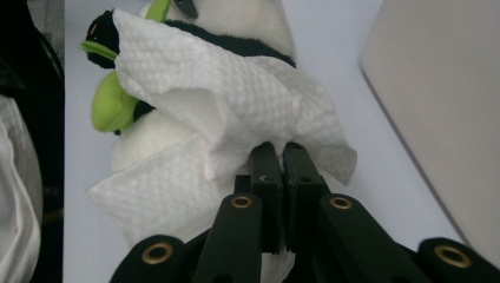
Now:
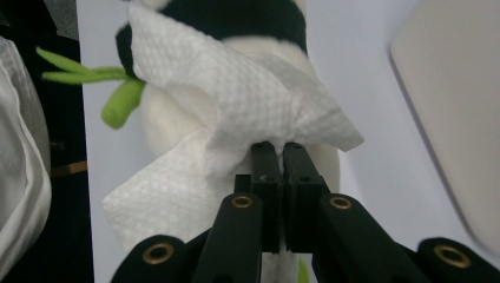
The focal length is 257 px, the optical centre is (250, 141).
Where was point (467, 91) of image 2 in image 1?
[433, 94]
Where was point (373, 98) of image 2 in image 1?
[349, 113]
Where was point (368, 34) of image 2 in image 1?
[339, 53]
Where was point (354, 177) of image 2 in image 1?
hidden
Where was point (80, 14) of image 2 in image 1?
[67, 68]
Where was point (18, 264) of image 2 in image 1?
out of view
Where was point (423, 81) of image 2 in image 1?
[395, 90]
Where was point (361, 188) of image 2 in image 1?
hidden
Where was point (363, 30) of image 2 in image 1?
[334, 49]
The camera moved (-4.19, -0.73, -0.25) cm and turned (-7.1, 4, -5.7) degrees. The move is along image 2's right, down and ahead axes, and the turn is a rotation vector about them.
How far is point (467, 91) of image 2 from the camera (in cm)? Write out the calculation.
In image 1: (433, 94)
Lens distortion: small
With the camera's turn undone = (433, 94) rotated by (7.1, -4, 5.7) degrees = (417, 81)
Disparity in x = 417 - 467 = -50 px
Pixels from centre = 417 - 250 = 167 px
Depth = (focal length · move right - pixels from centre · move ahead) / disparity = (257 · (-4.19) - 167 · (-0.25)) / (-50) = (-1076.83 - (-41.75)) / (-50) = -1035.08 / (-50) = 20.7 cm
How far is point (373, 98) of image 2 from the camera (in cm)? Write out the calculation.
In image 1: (349, 113)
Lens distortion: small
With the camera's turn undone = (349, 113) rotated by (7.1, -4, 5.7) degrees = (334, 90)
Disparity in x = 334 - 373 = -39 px
Pixels from centre = 334 - 250 = 84 px
Depth = (focal length · move right - pixels from centre · move ahead) / disparity = (257 · (-4.19) - 84 · (-0.25)) / (-39) = (-1076.83 - (-21)) / (-39) = -1055.83 / (-39) = 27.1 cm
